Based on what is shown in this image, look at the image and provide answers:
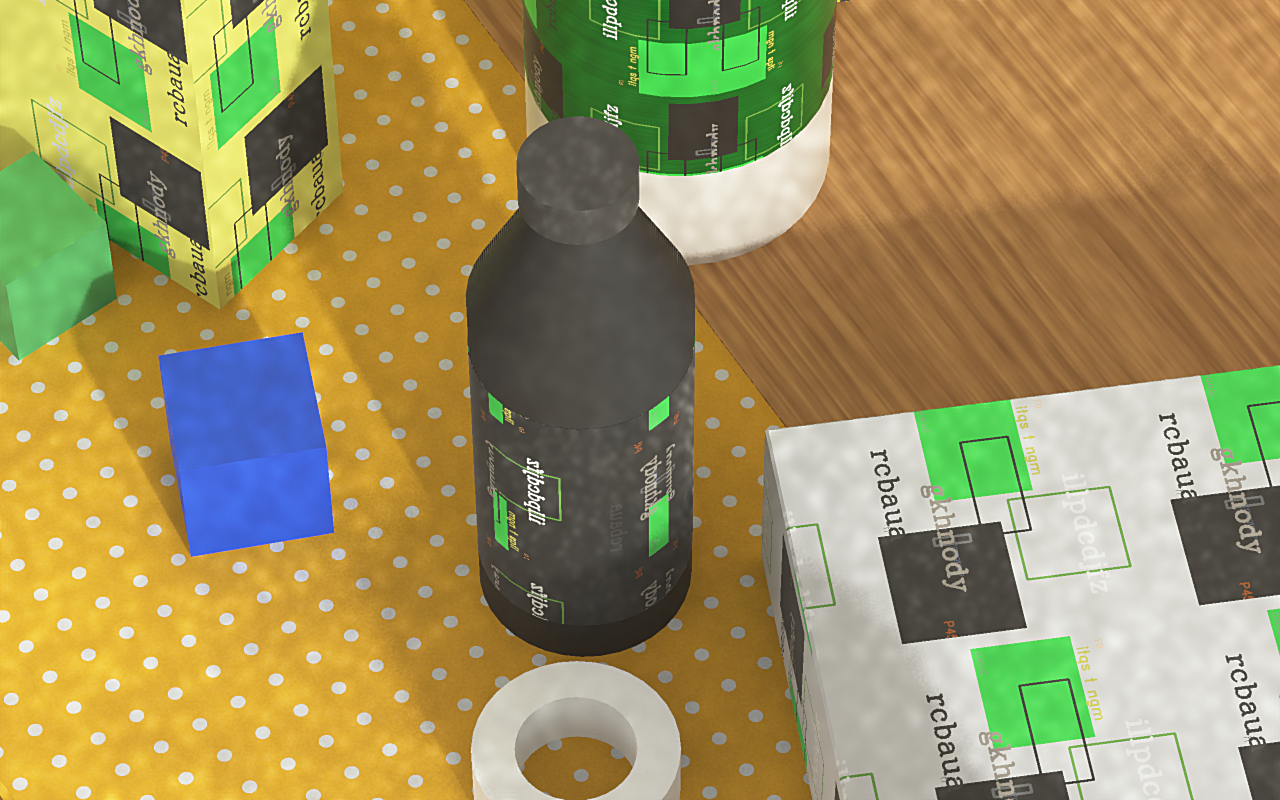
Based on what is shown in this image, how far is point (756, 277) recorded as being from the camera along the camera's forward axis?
135.9cm

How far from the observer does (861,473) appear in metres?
1.25

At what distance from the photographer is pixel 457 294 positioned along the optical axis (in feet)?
4.45

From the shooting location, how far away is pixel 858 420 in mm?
1256

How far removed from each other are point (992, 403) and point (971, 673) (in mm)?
86

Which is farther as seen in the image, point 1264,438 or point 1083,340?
point 1083,340

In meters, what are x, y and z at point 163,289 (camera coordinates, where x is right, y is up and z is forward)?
(-0.136, 0.031, 1.358)

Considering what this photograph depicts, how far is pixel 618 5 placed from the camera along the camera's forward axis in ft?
4.19

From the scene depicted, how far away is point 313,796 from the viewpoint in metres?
1.26

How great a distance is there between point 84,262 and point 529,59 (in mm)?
137

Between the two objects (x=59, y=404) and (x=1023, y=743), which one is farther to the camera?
(x=59, y=404)

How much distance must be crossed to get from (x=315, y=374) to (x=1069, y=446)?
223 millimetres

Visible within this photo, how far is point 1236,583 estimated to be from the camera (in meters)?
1.23

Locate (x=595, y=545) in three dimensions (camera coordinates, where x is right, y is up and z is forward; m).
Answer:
(-0.012, -0.038, 1.241)

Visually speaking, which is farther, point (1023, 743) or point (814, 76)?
point (814, 76)

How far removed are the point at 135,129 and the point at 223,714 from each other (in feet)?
0.54

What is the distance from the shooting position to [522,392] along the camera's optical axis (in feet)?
3.92
